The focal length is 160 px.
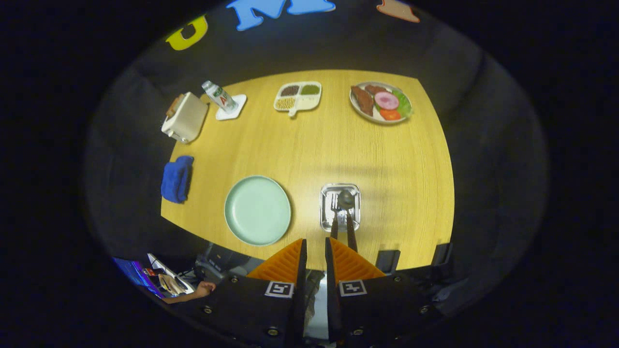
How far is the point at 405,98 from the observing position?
15.30 inches

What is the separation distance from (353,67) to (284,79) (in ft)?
0.967

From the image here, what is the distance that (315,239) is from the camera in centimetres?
36.6

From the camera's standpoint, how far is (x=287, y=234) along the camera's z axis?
0.382m

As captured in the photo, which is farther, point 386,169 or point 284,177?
point 284,177

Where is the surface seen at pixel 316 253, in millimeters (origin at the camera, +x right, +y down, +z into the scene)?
(8, 207, 353)

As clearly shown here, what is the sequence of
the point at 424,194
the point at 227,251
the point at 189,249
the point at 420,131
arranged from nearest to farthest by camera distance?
1. the point at 424,194
2. the point at 420,131
3. the point at 227,251
4. the point at 189,249

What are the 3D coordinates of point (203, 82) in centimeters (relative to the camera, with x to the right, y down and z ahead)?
(-61.8, -63.0, 54.7)

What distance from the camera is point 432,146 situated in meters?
0.364

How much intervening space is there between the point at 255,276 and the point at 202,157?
2.018ft

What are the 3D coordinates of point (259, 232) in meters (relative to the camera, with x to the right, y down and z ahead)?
(-0.144, 0.161, 0.390)

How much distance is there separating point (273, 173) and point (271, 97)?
352mm

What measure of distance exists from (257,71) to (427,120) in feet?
2.432

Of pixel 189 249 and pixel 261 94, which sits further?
pixel 189 249

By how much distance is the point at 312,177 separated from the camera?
0.408 m

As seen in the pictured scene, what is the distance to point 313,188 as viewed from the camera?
401 millimetres

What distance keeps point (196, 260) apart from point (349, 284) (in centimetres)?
191.7

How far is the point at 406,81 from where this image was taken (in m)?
0.437

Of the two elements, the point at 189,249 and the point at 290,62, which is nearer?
the point at 290,62

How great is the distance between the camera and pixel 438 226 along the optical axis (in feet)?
1.001

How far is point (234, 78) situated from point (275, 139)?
53.7 cm

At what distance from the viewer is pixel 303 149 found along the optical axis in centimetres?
43.4

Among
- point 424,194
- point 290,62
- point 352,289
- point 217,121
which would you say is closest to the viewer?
point 352,289
